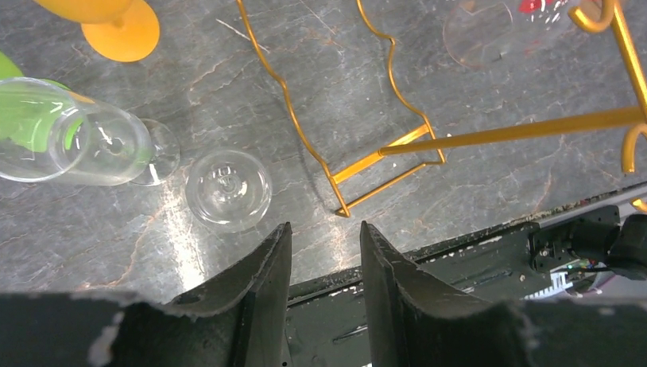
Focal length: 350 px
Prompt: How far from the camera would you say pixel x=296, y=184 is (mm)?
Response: 437 mm

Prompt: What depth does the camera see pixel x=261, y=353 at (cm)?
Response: 7.8 cm

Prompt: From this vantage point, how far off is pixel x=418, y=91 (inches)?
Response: 18.9 in

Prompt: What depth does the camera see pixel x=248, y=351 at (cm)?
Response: 6.5 cm

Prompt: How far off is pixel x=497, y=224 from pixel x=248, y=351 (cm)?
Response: 54.9 cm

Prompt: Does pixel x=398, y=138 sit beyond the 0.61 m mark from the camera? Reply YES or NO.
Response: NO

